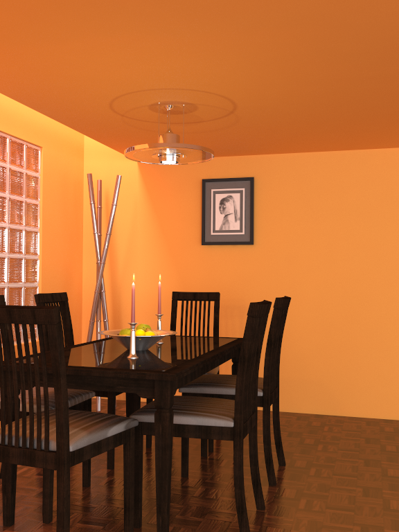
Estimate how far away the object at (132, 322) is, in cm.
234.9
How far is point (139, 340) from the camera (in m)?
2.584
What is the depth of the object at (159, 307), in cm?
289.1
